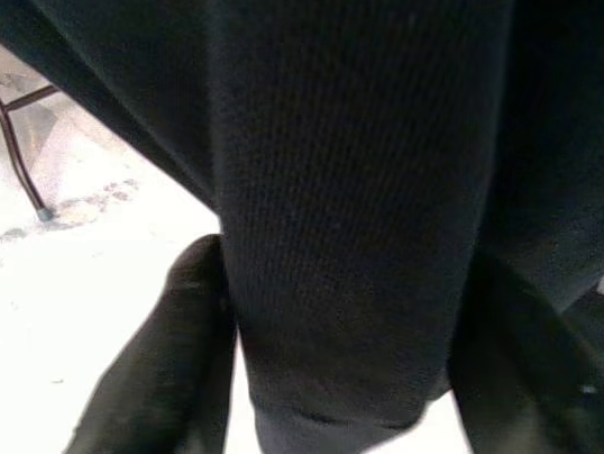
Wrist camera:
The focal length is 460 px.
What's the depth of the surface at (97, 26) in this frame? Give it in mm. 69 millimetres
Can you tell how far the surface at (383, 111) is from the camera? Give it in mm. 54 millimetres
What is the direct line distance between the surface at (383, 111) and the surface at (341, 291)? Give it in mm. 26 millimetres
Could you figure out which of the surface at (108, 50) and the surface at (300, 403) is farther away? The surface at (300, 403)
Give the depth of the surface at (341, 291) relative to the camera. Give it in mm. 65 millimetres
